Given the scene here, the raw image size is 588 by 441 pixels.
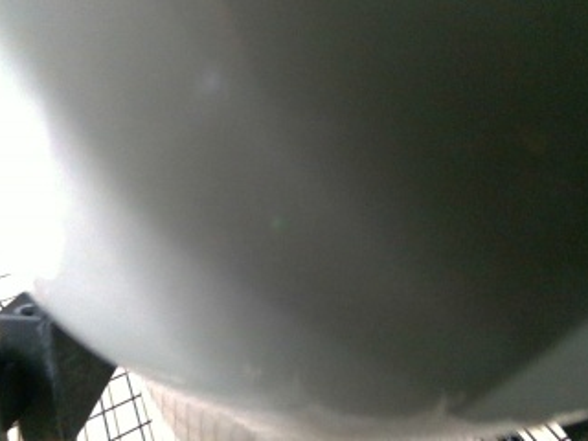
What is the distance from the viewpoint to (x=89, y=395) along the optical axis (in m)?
0.074

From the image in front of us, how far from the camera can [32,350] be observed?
64mm

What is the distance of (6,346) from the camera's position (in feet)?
0.209

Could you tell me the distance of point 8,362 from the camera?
0.064 meters

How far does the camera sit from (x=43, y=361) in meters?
0.064

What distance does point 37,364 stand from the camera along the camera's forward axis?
6.4 centimetres
